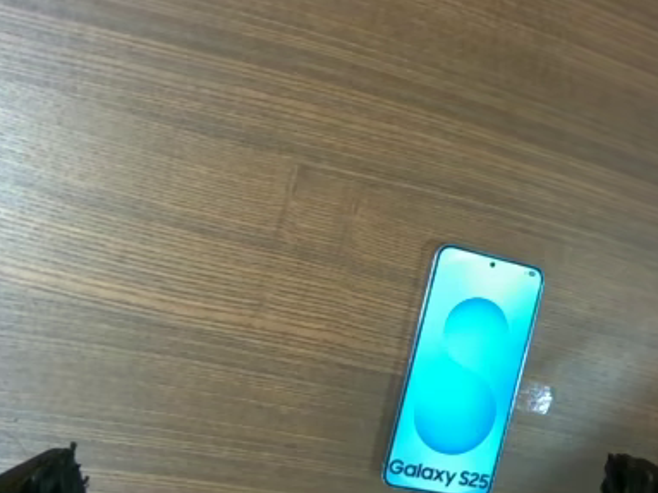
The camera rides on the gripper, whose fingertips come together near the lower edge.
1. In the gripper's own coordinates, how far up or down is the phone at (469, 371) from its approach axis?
11.8 centimeters down
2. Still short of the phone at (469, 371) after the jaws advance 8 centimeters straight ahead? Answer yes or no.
Yes
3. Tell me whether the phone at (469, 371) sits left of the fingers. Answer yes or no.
No
